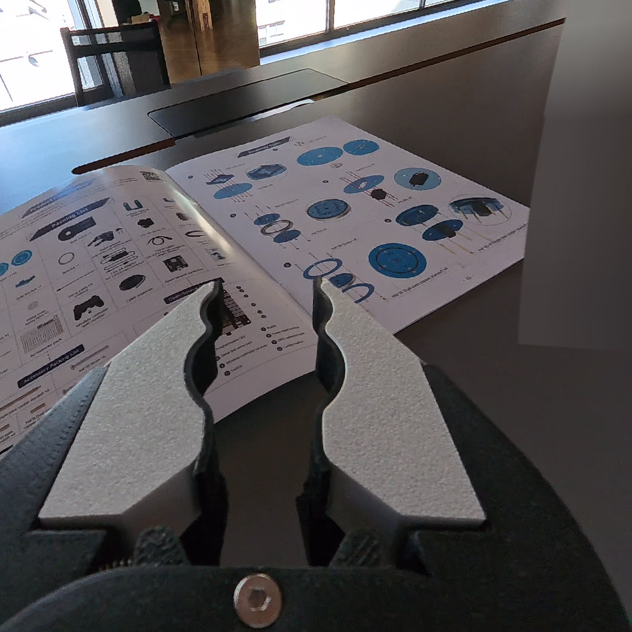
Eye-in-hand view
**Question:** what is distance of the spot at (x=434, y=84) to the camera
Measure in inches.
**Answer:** 21.3

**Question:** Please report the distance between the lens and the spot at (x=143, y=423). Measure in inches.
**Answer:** 3.0

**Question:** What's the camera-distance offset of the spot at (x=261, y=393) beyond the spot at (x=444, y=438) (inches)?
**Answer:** 4.7

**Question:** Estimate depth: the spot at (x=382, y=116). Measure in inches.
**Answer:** 18.6

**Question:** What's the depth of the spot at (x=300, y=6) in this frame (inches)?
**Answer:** 141.9

